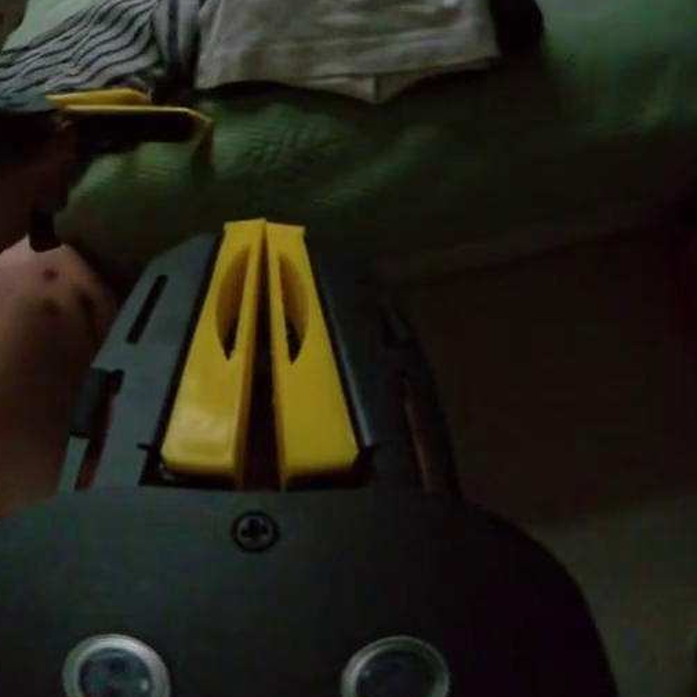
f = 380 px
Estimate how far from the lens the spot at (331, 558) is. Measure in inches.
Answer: ~2.1 inches.
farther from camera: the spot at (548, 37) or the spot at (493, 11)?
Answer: The spot at (548, 37).
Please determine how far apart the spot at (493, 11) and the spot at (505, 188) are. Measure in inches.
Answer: ~6.2 inches.
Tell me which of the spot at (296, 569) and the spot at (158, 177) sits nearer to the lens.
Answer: The spot at (296, 569).
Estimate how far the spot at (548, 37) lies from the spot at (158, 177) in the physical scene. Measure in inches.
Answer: ~16.9 inches.
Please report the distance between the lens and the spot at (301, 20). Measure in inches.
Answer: ~10.3 inches.
